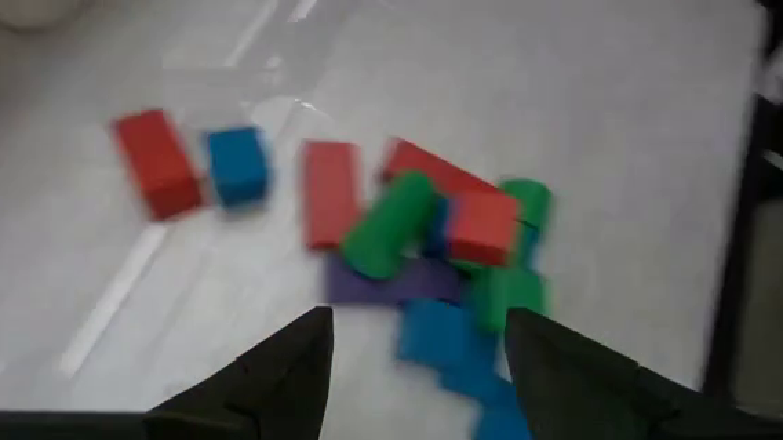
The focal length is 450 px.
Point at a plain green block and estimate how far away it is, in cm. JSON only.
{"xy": [393, 225], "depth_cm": 22.4}
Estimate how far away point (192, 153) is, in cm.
24.9
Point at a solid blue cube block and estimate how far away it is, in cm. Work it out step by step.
Position in the image: (240, 170)
Edges: (231, 130), (245, 202)
Apparent span = sqrt((245 - 231)^2 + (202 - 130)^2) = 73 px
Actual span ≈ 3.7 cm
Depth = focal length * actual span / apparent span = 450 * 3.7 / 73 = 22.8 cm
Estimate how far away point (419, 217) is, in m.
0.239
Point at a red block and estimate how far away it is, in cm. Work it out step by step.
Position in the image: (166, 184)
Edges: (132, 173), (184, 151)
Apparent span = sqrt((184 - 132)^2 + (173 - 151)^2) = 56 px
Actual span ≈ 2.7 cm
Depth = focal length * actual span / apparent span = 450 * 2.7 / 56 = 21.7 cm
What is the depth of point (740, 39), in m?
0.403
